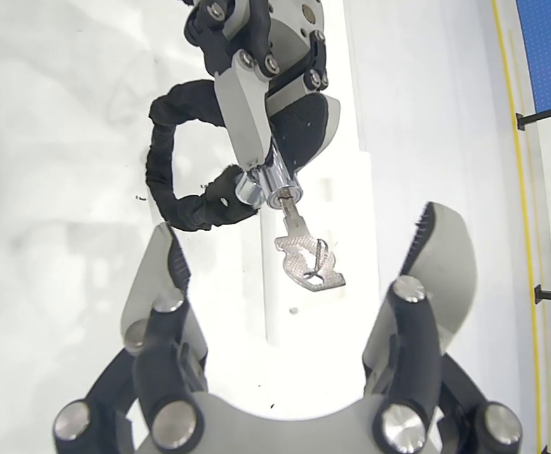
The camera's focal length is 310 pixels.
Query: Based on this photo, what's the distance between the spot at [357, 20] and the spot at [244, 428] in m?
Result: ~1.79m.
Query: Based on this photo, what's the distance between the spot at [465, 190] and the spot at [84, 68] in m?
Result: ~2.08m.
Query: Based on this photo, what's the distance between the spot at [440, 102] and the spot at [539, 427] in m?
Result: ~2.85m.
